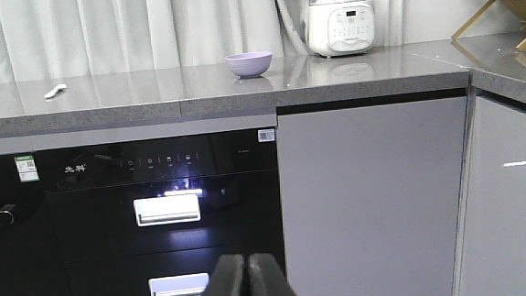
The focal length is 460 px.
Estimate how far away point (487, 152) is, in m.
1.056
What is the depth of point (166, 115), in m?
1.085
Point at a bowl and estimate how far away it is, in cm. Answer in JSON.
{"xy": [246, 65], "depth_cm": 124.4}
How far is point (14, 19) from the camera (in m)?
1.607
